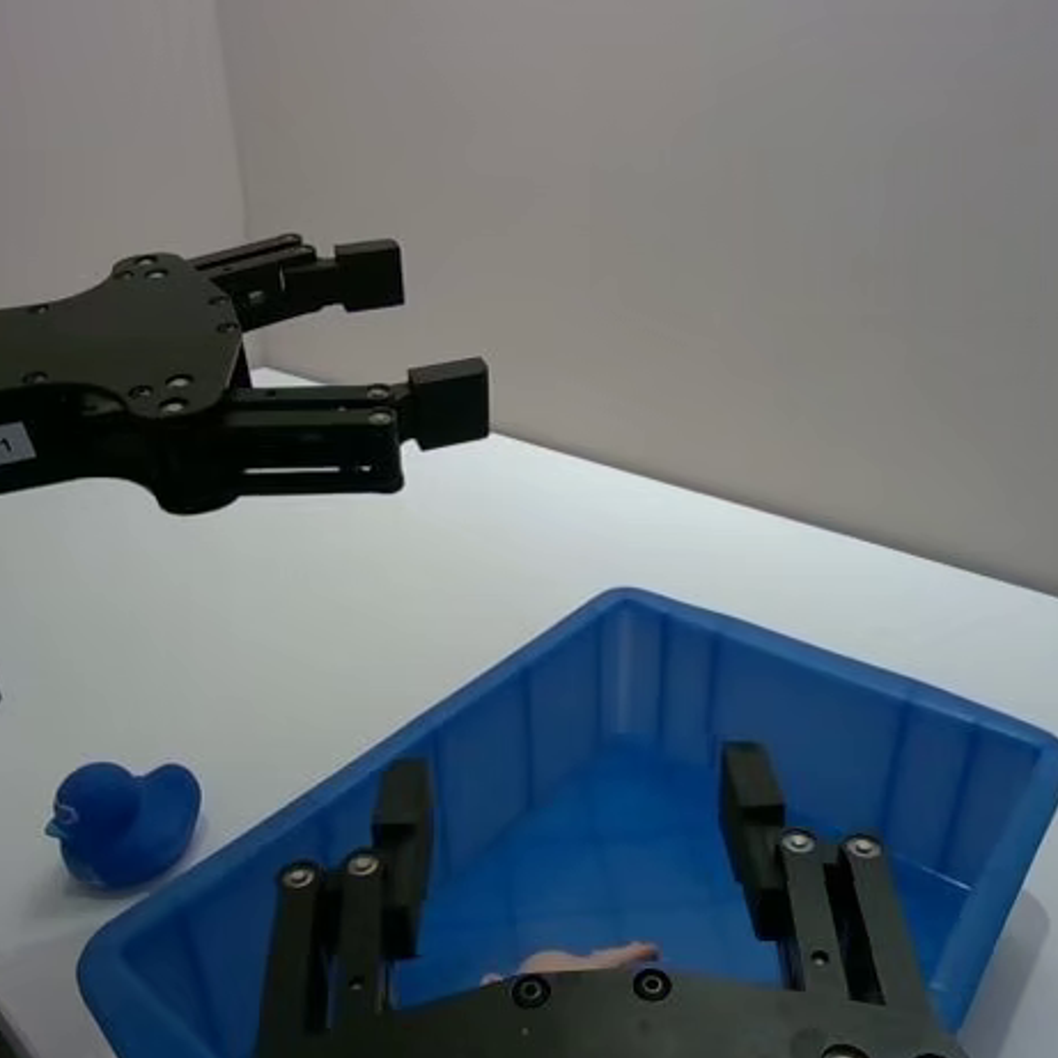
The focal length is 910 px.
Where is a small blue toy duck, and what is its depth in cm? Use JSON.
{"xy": [125, 815], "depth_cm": 33.9}
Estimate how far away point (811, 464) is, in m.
0.60
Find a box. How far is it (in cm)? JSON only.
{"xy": [623, 623], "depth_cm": 38.0}
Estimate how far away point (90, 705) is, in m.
0.46
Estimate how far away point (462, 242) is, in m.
0.72
